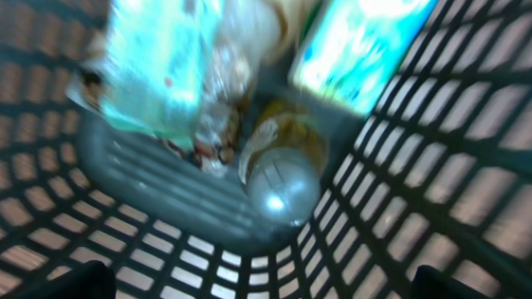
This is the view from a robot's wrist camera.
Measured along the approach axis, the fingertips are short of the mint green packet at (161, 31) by 158 mm.
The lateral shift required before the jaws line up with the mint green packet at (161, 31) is 66 mm left.
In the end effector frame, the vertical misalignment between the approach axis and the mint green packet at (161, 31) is 65 mm up.
